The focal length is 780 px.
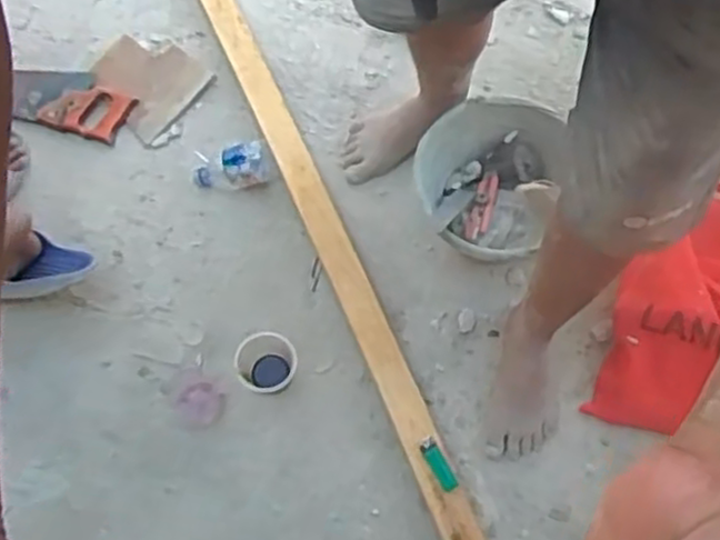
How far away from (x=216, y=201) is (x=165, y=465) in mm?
439

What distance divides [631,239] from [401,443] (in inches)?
19.56

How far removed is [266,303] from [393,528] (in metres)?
0.400

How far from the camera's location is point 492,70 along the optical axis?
54.56 inches

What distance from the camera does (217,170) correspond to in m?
1.299

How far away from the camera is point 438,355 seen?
1207mm

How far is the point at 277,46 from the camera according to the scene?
1397 millimetres

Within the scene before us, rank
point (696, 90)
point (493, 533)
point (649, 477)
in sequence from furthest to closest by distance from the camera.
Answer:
point (493, 533) > point (696, 90) > point (649, 477)

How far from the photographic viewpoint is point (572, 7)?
1.419 m

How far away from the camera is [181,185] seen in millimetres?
1334

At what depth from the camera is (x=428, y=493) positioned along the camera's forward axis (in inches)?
43.17

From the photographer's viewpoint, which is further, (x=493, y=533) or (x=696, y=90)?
(x=493, y=533)

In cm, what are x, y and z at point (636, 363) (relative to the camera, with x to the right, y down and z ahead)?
(41.1, 14.1, 113.3)

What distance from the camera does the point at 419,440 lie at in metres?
1.118

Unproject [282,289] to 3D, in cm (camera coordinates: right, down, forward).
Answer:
(-12.1, 3.3, 125.1)

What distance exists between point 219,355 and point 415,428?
328 millimetres

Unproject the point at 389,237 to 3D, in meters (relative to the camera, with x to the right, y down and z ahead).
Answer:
(0.051, -0.051, 1.268)

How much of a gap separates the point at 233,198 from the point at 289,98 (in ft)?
0.638

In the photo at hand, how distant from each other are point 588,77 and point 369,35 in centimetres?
76.4

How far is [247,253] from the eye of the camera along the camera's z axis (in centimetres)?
128.1

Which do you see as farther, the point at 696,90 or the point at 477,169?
the point at 477,169

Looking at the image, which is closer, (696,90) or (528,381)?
(696,90)

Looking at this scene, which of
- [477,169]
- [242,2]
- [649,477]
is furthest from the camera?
[242,2]
